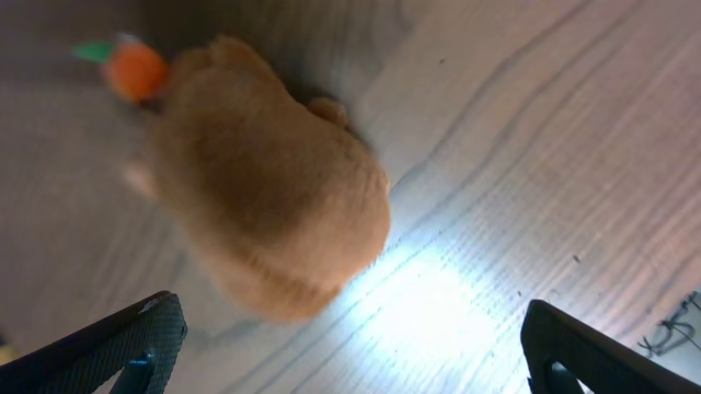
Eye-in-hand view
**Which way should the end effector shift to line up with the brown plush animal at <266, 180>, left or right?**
left

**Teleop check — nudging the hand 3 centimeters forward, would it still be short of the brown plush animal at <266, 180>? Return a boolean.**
true

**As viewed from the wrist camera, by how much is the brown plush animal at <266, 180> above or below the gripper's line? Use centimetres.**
up 2.1 centimeters

